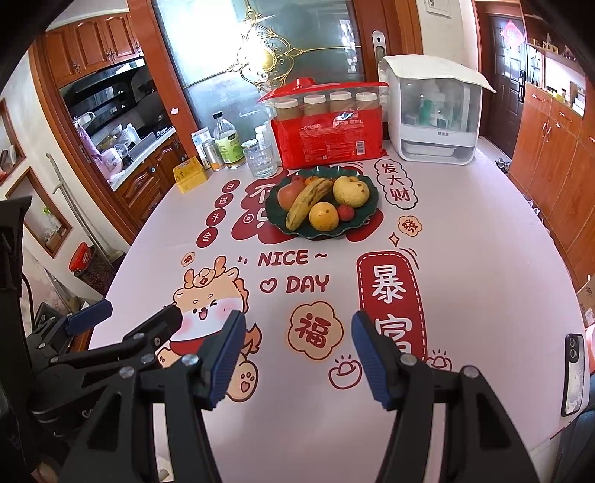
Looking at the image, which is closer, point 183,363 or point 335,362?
point 183,363

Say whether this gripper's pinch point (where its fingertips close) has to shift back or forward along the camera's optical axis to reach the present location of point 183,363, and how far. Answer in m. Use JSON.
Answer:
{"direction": "back", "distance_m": 0.054}

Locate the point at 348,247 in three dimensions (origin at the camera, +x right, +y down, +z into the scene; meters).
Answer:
(0.089, -0.015, 0.397)

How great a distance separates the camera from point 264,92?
588 mm

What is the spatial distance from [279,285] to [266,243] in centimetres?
10.2

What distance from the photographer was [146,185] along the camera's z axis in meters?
1.332

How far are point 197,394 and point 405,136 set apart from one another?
0.620m

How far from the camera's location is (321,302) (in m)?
0.341

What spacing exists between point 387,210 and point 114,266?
5.658 feet

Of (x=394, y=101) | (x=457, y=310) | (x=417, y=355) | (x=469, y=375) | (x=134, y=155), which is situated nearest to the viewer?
(x=469, y=375)

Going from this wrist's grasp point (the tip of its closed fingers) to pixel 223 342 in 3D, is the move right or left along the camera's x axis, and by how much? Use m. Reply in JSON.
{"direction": "left", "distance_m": 0.034}

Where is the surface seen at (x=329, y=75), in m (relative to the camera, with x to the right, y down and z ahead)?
(0.095, -0.551, 0.529)

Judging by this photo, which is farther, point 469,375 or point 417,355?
point 417,355

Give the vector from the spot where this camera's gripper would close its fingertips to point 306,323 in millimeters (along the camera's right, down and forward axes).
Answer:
(10, 63, 195)

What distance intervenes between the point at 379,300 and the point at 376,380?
0.261 meters

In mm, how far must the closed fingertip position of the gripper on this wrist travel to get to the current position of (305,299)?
223

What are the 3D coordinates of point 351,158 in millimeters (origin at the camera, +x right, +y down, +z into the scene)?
(144, -263, 566)

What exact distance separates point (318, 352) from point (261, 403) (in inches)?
4.23

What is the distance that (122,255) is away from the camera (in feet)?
4.192

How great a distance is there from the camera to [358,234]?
0.410 metres

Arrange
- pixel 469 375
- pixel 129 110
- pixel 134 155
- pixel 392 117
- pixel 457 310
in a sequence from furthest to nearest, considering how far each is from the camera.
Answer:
1. pixel 129 110
2. pixel 134 155
3. pixel 392 117
4. pixel 457 310
5. pixel 469 375

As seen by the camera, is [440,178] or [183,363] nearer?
[183,363]

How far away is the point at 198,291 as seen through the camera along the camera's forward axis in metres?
0.399

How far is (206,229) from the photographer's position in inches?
20.13

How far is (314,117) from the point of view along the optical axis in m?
0.473

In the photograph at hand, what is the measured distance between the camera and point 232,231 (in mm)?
485

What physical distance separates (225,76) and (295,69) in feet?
0.749
